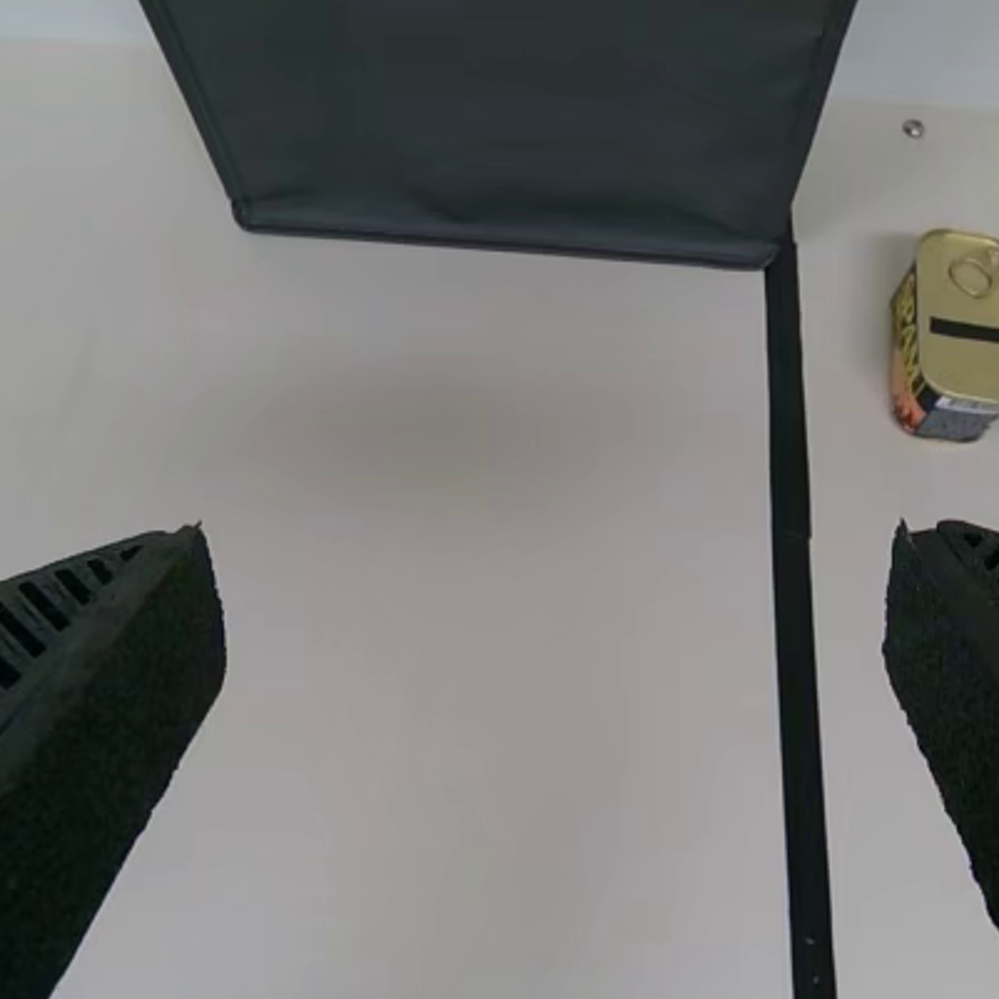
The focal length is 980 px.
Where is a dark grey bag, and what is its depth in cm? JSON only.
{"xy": [569, 73], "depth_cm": 43.3}
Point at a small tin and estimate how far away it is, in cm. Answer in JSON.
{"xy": [957, 355], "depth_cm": 47.4}
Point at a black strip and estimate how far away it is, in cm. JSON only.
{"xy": [785, 377], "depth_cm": 51.4}
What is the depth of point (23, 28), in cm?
57.2
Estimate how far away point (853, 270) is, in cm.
54.9
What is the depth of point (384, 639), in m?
0.439
